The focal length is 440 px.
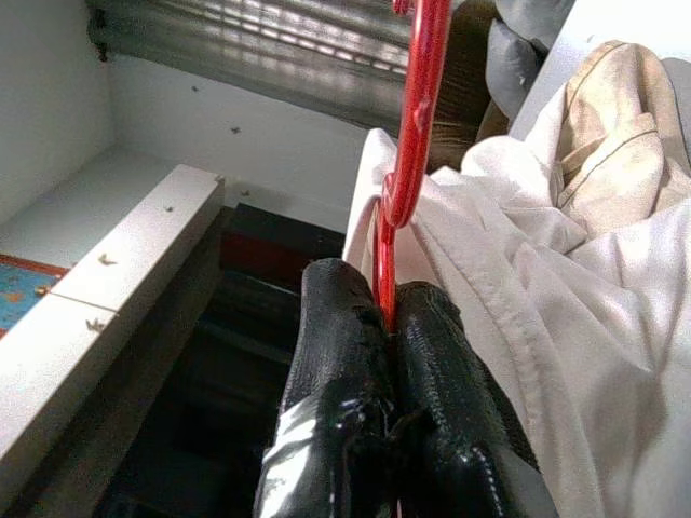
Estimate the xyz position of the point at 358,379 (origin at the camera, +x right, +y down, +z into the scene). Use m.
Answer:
(0.002, 0.017, 0.061)

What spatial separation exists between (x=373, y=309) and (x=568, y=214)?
0.844 ft

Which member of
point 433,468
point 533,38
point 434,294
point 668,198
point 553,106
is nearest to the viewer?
point 433,468

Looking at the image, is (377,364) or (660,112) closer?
(377,364)

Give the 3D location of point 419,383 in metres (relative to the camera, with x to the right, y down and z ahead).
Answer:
(0.011, 0.019, 0.064)

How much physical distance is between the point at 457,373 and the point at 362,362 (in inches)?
0.55

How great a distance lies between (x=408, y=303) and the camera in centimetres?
8.1

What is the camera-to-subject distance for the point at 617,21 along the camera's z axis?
0.38 m

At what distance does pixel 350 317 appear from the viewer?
0.07 m

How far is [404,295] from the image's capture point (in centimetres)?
8.7

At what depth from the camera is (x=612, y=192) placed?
258 millimetres

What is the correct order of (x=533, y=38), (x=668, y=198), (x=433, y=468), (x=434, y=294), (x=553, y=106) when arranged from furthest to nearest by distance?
1. (x=533, y=38)
2. (x=553, y=106)
3. (x=668, y=198)
4. (x=434, y=294)
5. (x=433, y=468)

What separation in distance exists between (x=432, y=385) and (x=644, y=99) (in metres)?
0.29

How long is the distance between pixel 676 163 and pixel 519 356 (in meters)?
0.18

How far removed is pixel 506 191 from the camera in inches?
12.26

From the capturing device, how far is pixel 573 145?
1.030 feet

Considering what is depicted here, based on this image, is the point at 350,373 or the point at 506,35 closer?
the point at 350,373

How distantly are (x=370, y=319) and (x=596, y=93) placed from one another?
310 mm

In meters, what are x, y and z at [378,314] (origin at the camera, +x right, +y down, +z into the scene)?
(0.006, 0.010, 0.075)

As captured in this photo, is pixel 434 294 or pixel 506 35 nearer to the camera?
pixel 434 294

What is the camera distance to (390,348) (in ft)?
0.24

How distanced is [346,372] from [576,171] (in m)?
0.30

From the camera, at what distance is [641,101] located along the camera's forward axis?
0.27m
